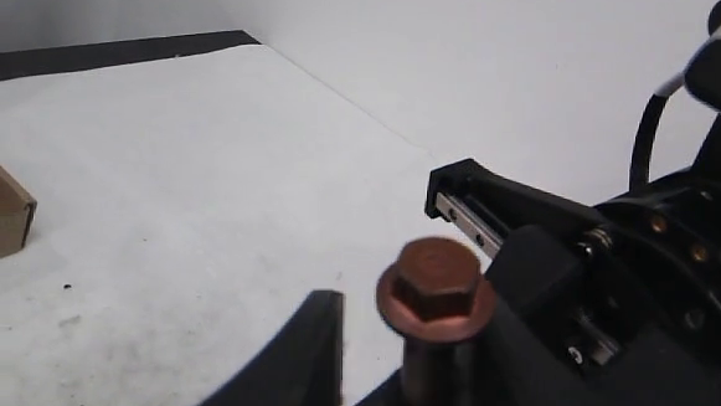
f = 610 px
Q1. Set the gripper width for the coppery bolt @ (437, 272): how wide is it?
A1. approximately 1.3 cm

